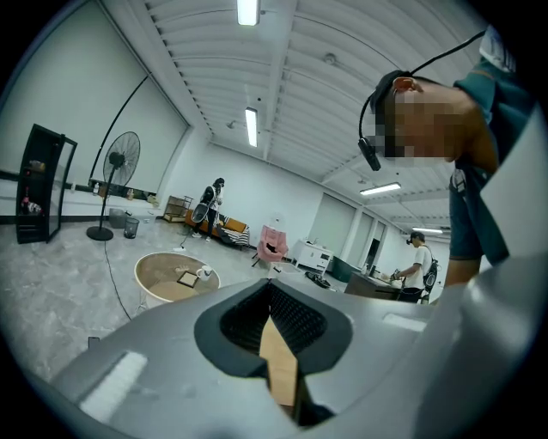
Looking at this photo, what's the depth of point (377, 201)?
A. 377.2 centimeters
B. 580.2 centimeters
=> A
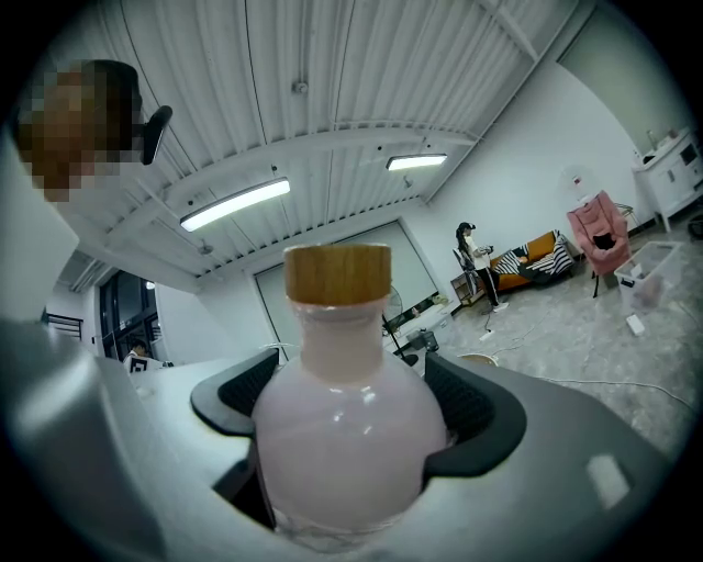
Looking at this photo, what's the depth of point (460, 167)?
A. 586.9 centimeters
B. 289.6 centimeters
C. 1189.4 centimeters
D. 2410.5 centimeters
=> B
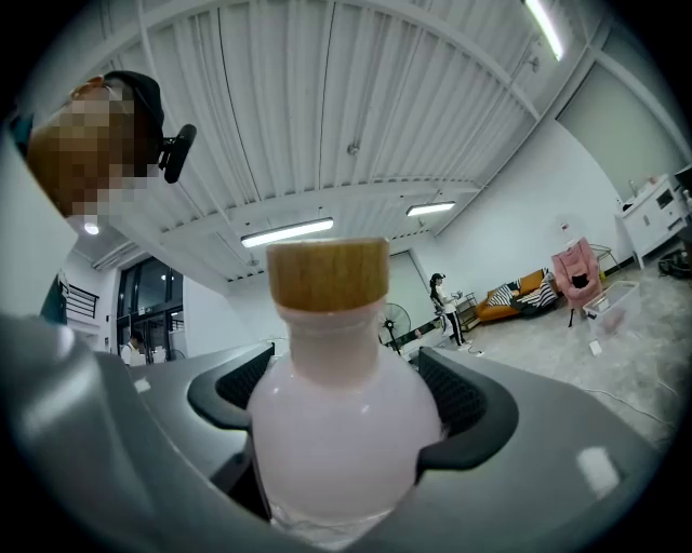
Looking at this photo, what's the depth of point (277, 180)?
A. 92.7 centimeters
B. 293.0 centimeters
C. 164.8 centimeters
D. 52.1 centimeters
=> C
